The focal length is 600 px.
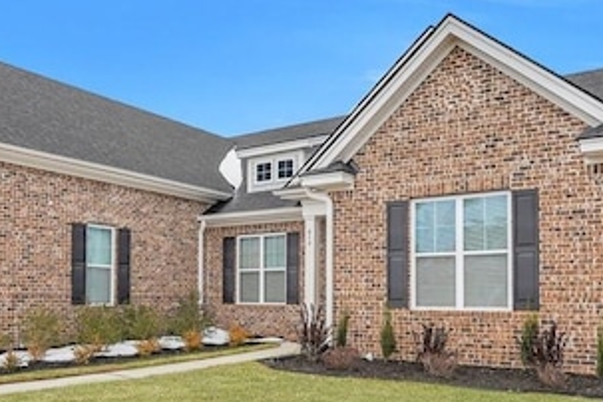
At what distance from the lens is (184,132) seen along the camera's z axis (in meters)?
23.0

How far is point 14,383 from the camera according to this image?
9093mm

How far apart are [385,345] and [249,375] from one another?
282 cm

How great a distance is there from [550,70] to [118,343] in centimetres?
1076

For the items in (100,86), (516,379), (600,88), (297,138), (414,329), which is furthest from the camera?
(100,86)

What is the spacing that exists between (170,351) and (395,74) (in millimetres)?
7807

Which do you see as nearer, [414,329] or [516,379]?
[516,379]

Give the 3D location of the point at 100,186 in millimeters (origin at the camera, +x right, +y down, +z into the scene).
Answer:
(-5246, -340, 15550)

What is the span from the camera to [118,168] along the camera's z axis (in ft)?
51.9

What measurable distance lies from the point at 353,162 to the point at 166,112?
48.3ft

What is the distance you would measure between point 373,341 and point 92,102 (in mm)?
13125

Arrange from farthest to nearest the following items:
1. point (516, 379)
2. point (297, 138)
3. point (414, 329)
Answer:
point (297, 138) > point (414, 329) > point (516, 379)

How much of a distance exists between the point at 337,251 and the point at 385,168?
1905 millimetres

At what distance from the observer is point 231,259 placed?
58.0 ft

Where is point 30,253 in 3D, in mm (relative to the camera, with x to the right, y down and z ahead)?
(-6275, 1245, 13568)

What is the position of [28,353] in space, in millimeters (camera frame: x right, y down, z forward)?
(-5574, 3112, 11696)

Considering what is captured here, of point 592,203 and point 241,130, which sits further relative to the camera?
point 241,130

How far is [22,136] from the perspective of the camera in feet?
46.3

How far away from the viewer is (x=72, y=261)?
47.5ft

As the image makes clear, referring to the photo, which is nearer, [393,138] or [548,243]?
[548,243]

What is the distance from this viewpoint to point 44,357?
11.7 meters

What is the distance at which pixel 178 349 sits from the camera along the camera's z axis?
1386cm

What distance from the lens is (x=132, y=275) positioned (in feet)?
52.6
